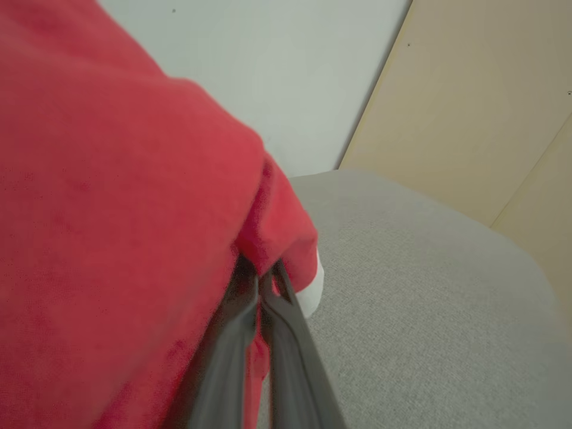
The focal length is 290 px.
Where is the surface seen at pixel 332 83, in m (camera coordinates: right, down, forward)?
(0.116, -0.339, 0.782)

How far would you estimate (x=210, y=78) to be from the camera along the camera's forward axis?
0.529 meters

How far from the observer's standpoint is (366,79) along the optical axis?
34.81 inches

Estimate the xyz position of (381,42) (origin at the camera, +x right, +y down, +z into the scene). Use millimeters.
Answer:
(263, -476, 851)

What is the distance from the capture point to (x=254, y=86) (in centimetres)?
61.1

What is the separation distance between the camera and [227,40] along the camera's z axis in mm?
522

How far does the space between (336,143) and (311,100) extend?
0.214 meters

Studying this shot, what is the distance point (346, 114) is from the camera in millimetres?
898

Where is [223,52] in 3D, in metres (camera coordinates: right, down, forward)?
(-0.113, -0.288, 0.525)

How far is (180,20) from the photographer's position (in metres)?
0.443

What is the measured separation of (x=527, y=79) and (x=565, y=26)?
11.7cm

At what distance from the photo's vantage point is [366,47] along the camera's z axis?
0.811 meters

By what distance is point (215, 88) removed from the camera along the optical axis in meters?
0.546

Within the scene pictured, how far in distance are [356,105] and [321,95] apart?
0.186 m

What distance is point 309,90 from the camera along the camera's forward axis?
735mm

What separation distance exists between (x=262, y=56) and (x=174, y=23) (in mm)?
198

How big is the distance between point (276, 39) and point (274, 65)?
4.7cm
